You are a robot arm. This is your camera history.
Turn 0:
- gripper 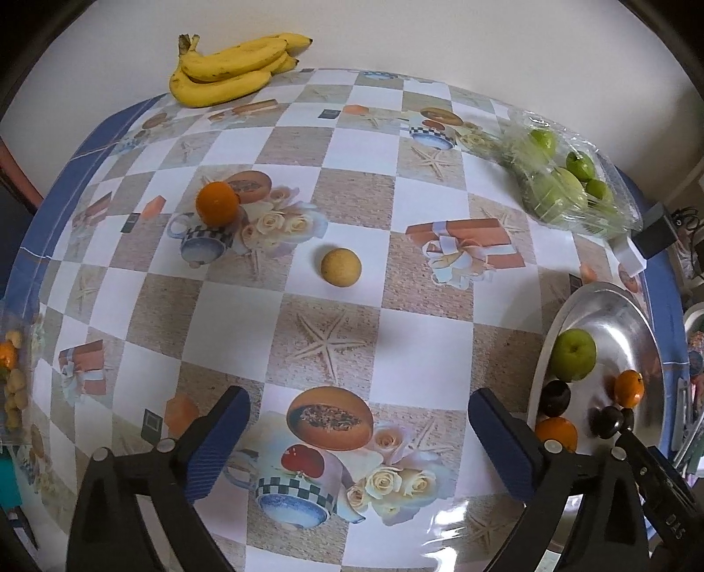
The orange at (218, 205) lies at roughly 16.9 cm from the camera.
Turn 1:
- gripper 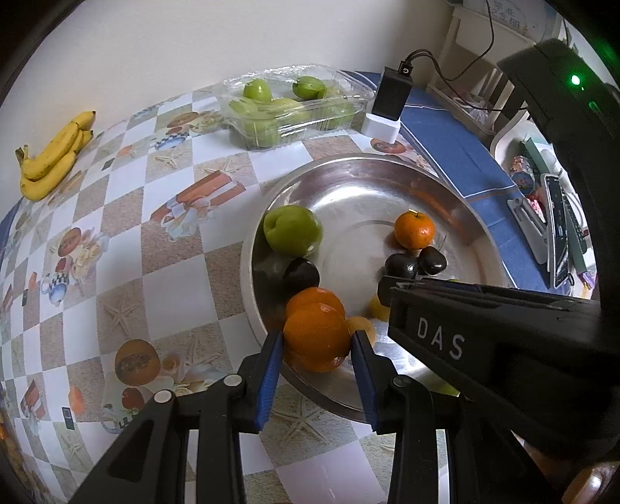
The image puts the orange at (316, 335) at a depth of 10.9 cm.
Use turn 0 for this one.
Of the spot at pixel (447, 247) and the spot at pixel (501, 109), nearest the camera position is the spot at pixel (447, 247).
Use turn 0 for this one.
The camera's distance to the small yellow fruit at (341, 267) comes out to 16.5 cm.
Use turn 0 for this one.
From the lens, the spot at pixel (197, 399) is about 15.2 cm away.
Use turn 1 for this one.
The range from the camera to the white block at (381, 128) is 25.9 cm.
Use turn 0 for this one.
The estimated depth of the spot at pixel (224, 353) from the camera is 16.3 cm.
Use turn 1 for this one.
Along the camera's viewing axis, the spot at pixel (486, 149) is 32.4 cm out.
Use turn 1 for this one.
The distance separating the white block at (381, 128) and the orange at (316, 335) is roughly 27.8 cm.
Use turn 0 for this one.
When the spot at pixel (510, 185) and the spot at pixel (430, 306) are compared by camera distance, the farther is the spot at pixel (510, 185).
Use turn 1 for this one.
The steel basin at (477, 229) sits 19.7 cm from the camera.
